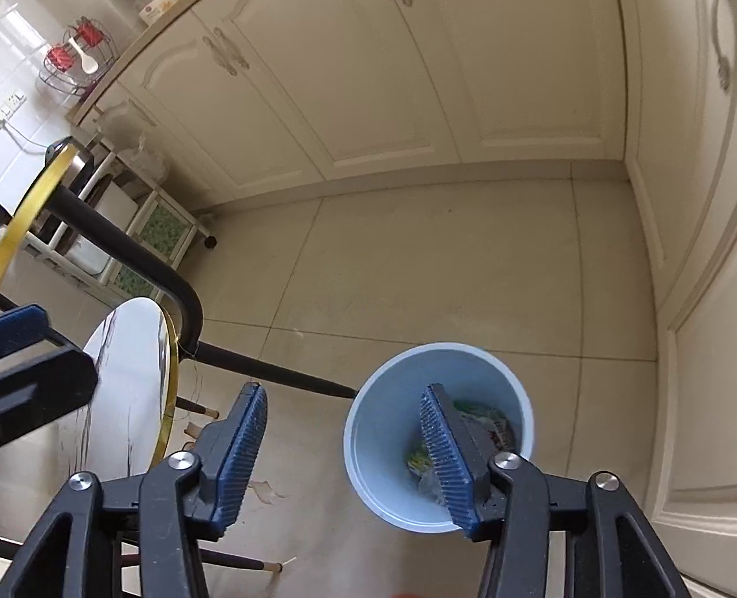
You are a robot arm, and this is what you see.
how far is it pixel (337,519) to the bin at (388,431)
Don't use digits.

eleven inches

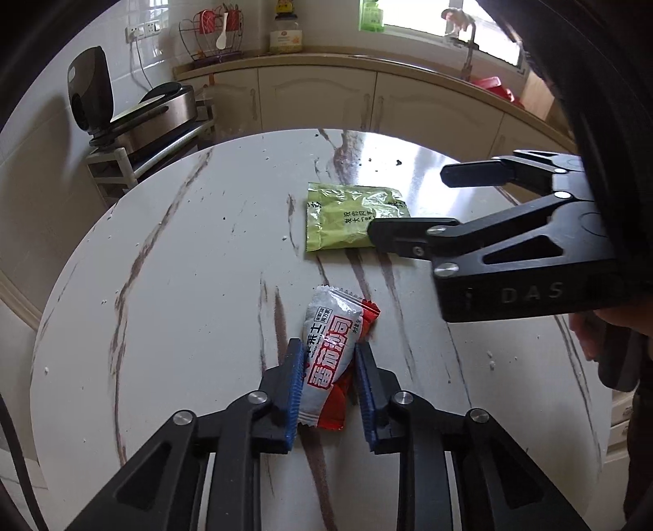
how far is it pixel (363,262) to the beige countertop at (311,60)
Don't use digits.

thirty-four inches

